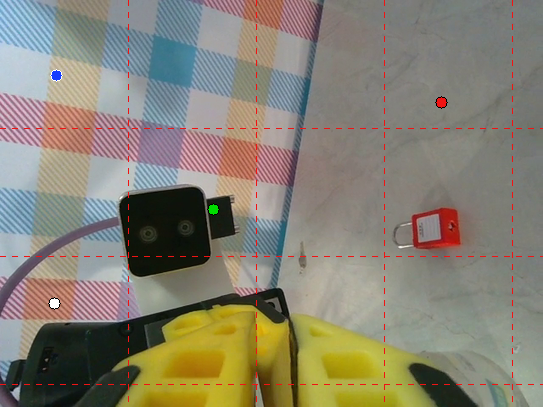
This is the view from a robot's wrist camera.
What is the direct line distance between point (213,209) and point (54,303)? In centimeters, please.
Approximately 68.5cm.
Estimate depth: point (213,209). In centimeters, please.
I'd say 17.8cm.
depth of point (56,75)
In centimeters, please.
The depth is 63.5cm.
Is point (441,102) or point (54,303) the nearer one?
Point (441,102), I think.
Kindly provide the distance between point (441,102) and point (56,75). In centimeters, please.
Best guess: 67.1cm.
